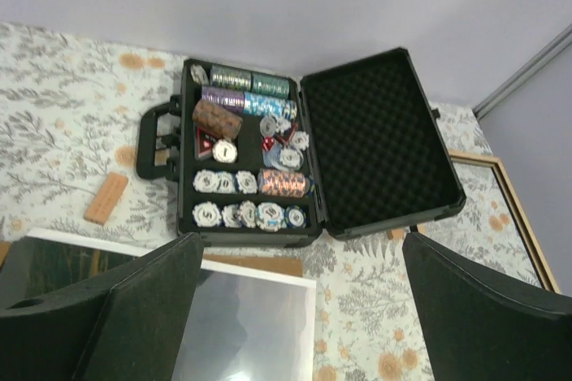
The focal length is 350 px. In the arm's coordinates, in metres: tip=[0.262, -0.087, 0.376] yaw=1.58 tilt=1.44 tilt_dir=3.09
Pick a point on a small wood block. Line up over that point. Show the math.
Small wood block: pixel (98, 212)
Spot straight below the gripper: (195, 348)
Error right in the image ≈ -0.152 m
Error up in the image ≈ 0.155 m
Image right, in the arm's axes = (cos(yaw), sin(yaw)) = (cos(1.58), sin(1.58)) = (-0.009, 1.000)
Image up, in the arm's axes = (-sin(yaw), cos(yaw)) = (-1.000, -0.009)
Move = error right × image right + error up × image up = -0.152 × (-0.009, 1.000) + 0.155 × (-1.000, -0.009) = (-0.154, -0.153) m
New position = tip + move = (0.262, -0.087) + (-0.154, -0.153) = (0.108, -0.240) m
Distance to move = √((-0.154)² + (-0.153)²) = 0.217 m
Already lined up (within 0.02 m)? 0.217 ≥ 0.02, so no
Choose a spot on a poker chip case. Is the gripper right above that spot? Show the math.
Poker chip case: pixel (378, 167)
Spot straight below the gripper: (195, 348)
Error right in the image ≈ 0.229 m
Error up in the image ≈ 0.269 m
Image right, in the arm's axes = (cos(yaw), sin(yaw)) = (cos(1.58), sin(1.58)) = (-0.009, 1.000)
Image up, in the arm's axes = (-sin(yaw), cos(yaw)) = (-1.000, -0.009)
Move = error right × image right + error up × image up = 0.229 × (-0.009, 1.000) + 0.269 × (-1.000, -0.009) = (-0.271, 0.227) m
New position = tip + move = (0.262, -0.087) + (-0.271, 0.227) = (-0.009, 0.140) m
Distance to move = √((-0.271)² + 0.227²) = 0.354 m
Lined up (within 0.02 m)? 0.354 ≥ 0.02, so no
